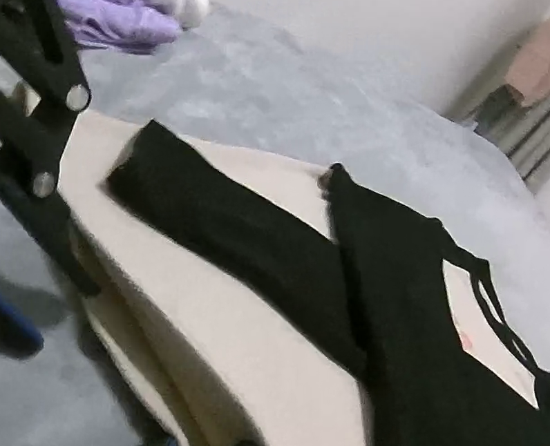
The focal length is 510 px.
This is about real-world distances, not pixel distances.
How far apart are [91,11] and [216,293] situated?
25.3cm

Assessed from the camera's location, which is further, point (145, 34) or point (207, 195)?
point (145, 34)

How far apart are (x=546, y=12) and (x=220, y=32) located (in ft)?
7.695

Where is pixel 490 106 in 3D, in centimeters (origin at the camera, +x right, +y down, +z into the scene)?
(105.1, -60.3, 232.3)

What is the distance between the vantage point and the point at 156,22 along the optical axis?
395mm

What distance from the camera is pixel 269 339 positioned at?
0.750ft

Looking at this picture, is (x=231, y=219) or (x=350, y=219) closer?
(x=231, y=219)

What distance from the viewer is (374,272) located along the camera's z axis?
0.345m

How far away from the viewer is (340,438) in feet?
0.689

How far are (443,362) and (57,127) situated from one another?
0.907ft

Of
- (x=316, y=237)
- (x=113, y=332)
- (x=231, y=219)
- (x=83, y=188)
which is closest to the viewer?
(x=113, y=332)

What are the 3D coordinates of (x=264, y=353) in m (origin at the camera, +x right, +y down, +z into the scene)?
(-0.004, 0.057, 0.219)

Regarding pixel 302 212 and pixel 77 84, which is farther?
pixel 302 212

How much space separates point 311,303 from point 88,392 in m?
0.139

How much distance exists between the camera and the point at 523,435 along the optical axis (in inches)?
12.93

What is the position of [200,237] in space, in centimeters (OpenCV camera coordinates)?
(-3.6, 0.7, 24.7)

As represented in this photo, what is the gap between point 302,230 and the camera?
326mm

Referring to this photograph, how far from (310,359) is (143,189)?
11.4cm

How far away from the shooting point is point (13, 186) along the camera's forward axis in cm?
13.9

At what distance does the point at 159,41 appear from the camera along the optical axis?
41.6 centimetres

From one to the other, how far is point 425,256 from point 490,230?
1.245ft

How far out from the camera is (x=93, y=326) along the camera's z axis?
16.9cm

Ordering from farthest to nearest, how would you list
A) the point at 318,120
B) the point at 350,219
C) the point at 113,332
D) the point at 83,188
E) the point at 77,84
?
the point at 318,120
the point at 350,219
the point at 83,188
the point at 113,332
the point at 77,84
